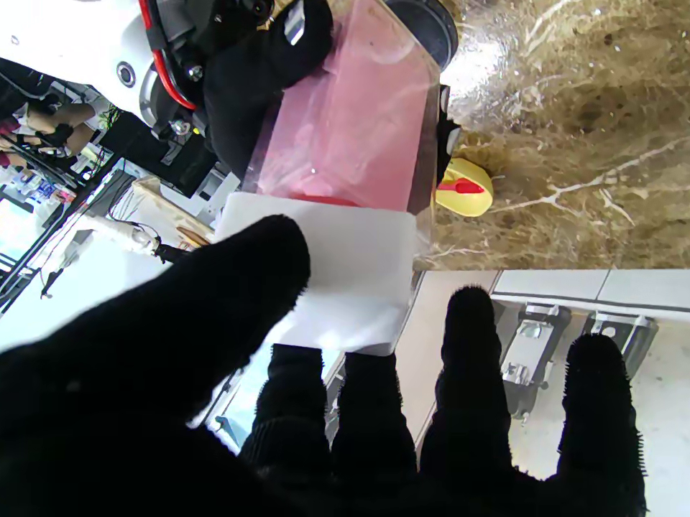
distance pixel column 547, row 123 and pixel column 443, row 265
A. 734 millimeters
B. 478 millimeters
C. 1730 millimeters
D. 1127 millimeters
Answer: B
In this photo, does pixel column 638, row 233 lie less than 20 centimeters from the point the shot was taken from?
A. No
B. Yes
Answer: A
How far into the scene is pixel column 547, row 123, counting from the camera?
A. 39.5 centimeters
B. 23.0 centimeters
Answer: A
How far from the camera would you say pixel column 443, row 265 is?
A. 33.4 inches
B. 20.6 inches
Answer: A
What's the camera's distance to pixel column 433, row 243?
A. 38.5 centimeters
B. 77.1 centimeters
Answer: B
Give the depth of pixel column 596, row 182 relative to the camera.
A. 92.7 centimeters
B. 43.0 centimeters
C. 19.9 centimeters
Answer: B
